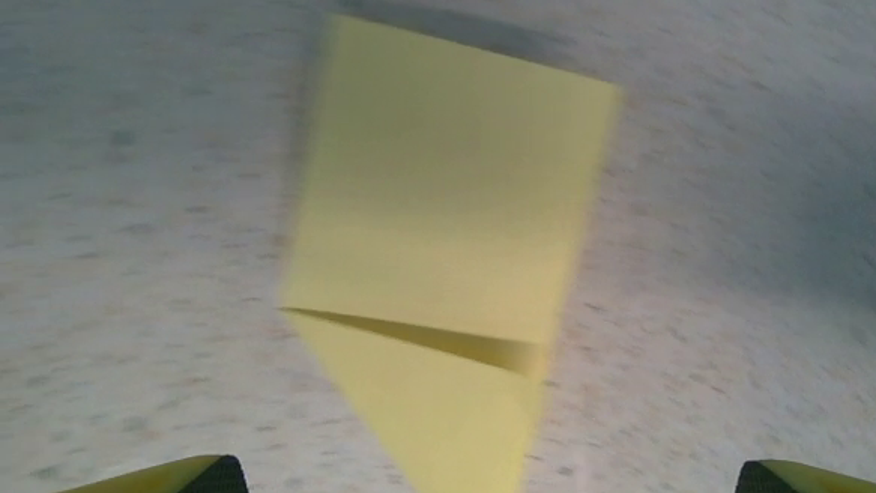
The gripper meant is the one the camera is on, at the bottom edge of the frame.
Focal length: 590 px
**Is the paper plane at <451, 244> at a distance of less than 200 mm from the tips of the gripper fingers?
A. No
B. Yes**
B.

